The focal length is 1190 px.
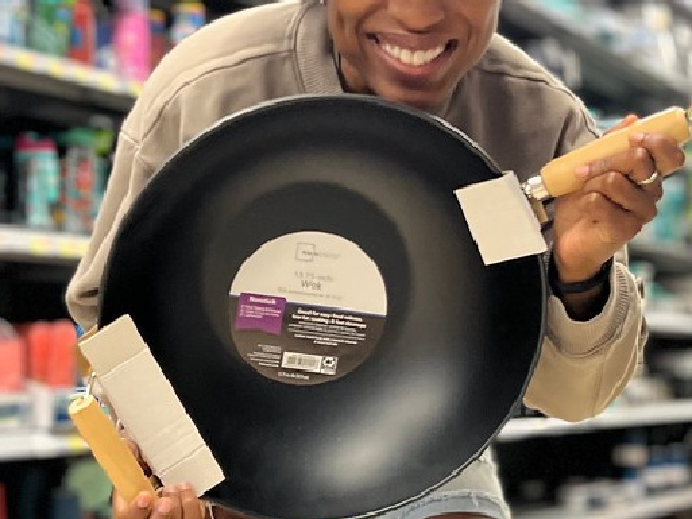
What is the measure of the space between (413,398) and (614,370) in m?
0.21

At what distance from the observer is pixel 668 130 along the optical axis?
3.05 ft

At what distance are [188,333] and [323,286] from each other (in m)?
0.12

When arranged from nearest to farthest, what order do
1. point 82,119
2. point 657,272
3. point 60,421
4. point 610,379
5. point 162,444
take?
point 162,444 < point 610,379 < point 60,421 < point 82,119 < point 657,272

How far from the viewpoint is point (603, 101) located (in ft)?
17.3

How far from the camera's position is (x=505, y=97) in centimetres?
122

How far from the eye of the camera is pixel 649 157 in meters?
0.94

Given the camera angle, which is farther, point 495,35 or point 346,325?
point 495,35

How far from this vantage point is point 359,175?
1.05m

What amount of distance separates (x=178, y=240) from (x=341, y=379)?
188mm

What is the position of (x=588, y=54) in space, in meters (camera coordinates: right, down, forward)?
(0.93, -0.78, 4.54)

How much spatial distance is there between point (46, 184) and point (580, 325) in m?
1.74

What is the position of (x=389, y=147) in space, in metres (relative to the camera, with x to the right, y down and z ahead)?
(0.04, -0.10, 1.04)

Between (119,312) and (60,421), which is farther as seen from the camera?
(60,421)

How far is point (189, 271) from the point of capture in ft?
3.39

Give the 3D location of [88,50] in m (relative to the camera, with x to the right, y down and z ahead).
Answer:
(-0.59, -0.48, 2.69)

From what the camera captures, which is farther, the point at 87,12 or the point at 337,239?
the point at 87,12

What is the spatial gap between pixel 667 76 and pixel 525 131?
3866 mm

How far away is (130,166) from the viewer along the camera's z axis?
3.76 ft

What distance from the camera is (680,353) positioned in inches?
204

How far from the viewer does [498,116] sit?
47.8 inches

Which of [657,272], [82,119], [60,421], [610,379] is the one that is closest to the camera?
[610,379]

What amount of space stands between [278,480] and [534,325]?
26cm
